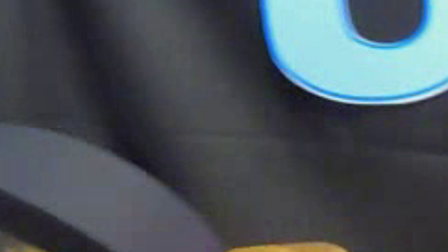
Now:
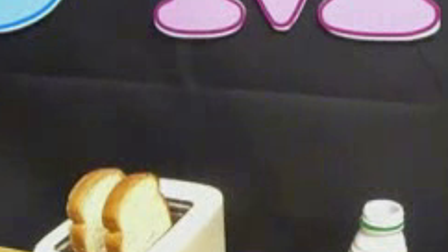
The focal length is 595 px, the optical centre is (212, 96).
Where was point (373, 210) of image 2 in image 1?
out of view
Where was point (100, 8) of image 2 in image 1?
out of view
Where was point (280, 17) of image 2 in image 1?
out of view
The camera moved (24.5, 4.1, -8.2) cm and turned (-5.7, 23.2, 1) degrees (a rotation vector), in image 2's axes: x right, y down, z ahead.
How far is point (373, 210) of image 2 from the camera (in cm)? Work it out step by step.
In image 1: out of view, so can't triangulate
Depth by eye ≈ 52.1 cm
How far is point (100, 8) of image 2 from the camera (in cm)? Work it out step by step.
In image 1: out of view, so can't triangulate
Depth by eye ≈ 78.7 cm
